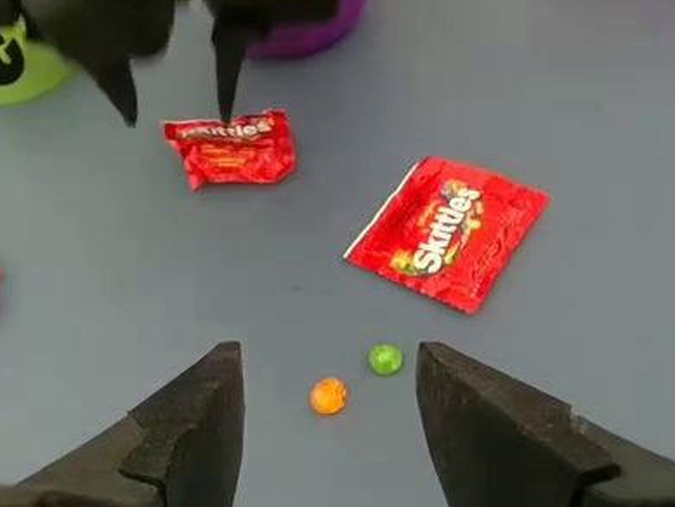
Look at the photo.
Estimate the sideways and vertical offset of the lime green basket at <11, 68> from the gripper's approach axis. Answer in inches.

The alignment correction needed for the lime green basket at <11, 68> in the tool frame is 8.8 in left and 2.4 in up.

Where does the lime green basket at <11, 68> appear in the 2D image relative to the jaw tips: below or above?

The lime green basket at <11, 68> appears above the jaw tips in the 2D image.

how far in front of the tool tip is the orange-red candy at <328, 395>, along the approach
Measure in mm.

Roughly 121 mm ahead of the tips.

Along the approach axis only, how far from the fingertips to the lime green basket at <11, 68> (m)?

0.371 m in the pointing direction.

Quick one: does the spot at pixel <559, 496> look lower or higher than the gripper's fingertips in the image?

In the image, the spot at pixel <559, 496> appears lower than the gripper's fingertips.

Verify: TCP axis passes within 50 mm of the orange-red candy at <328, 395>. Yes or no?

No.

